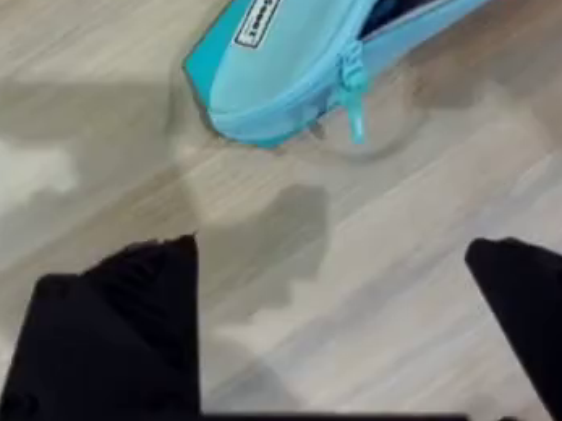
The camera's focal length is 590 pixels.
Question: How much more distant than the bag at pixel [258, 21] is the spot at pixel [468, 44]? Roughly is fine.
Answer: roughly 10 cm

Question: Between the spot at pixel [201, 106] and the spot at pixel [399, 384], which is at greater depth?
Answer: the spot at pixel [399, 384]

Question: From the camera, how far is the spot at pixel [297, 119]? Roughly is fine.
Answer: roughly 34 cm

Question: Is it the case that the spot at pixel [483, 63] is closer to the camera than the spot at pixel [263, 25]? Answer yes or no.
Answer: no

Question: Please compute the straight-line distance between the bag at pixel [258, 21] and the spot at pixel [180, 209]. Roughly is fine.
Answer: roughly 12 cm

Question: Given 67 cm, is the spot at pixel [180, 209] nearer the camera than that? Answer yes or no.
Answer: yes

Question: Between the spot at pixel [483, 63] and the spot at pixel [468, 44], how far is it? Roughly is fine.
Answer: roughly 2 cm

